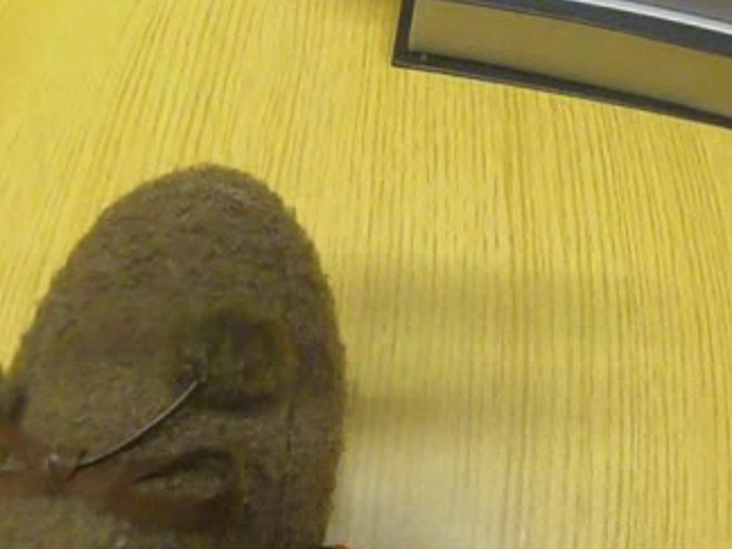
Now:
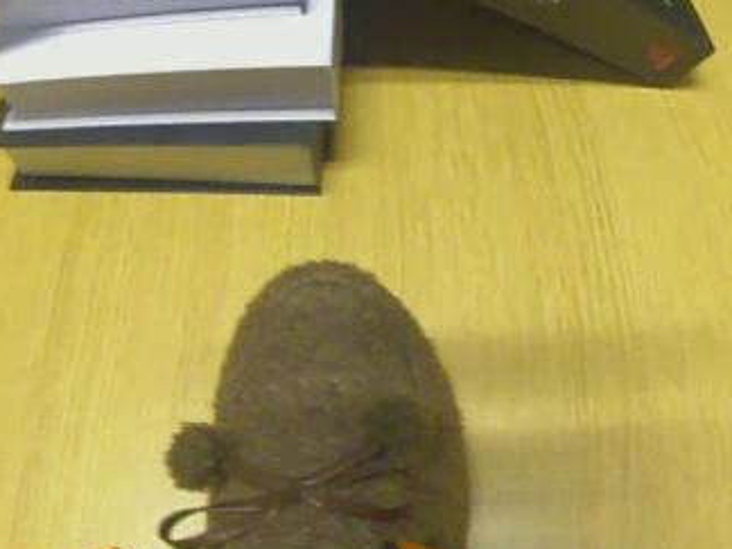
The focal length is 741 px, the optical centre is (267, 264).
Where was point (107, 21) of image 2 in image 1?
out of view
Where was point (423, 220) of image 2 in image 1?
out of view
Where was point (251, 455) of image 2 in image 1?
out of view
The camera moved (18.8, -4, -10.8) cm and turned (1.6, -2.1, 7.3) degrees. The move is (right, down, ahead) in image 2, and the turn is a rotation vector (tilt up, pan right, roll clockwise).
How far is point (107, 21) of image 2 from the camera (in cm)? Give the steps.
Match in image 1: out of view, so can't triangulate
Estimated depth ~ 32.6 cm
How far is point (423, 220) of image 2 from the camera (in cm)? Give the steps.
Match in image 1: out of view, so can't triangulate
Estimated depth ~ 33.7 cm
